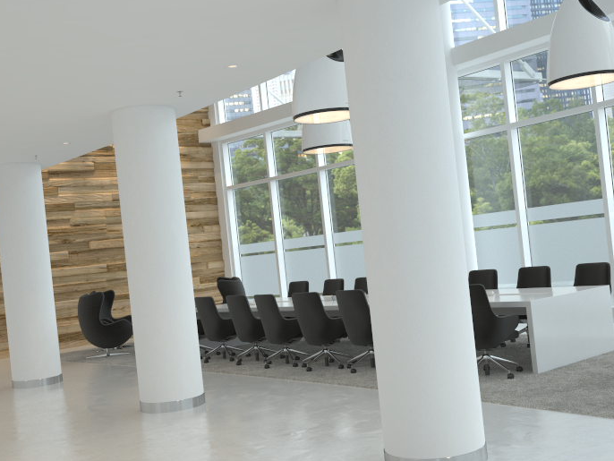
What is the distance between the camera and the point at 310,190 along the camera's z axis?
16947 mm

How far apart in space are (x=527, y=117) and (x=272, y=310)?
556 cm

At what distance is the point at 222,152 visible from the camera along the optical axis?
18.8 m

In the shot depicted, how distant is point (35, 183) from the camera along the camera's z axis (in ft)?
36.6

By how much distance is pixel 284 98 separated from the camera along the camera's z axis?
1740 centimetres

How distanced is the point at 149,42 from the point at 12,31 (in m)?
0.97

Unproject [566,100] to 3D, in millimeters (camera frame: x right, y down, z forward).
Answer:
(3991, -1997, 12193)

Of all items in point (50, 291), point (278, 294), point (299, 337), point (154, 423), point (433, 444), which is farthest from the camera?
point (278, 294)

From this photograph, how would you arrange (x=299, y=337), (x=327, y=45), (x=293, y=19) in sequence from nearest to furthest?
(x=293, y=19), (x=327, y=45), (x=299, y=337)

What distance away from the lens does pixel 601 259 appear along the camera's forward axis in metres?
11.9

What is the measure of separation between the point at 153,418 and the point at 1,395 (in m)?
3.77

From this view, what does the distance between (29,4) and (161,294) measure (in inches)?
148

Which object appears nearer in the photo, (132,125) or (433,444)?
(433,444)

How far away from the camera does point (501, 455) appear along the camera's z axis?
5.13 m

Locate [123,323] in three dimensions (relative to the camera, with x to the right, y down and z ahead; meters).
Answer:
(-3.16, 1.60, 13.69)

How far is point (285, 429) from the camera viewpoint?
6.60 m

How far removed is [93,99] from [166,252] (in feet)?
5.41

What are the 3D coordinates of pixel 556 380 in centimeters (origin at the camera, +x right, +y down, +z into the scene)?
(233, 141, 737)

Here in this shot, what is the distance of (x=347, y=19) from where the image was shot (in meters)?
5.10

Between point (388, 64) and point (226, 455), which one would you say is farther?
point (226, 455)

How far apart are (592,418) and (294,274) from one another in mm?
11863

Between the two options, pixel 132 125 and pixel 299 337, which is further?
pixel 299 337

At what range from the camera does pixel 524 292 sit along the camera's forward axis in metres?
9.05
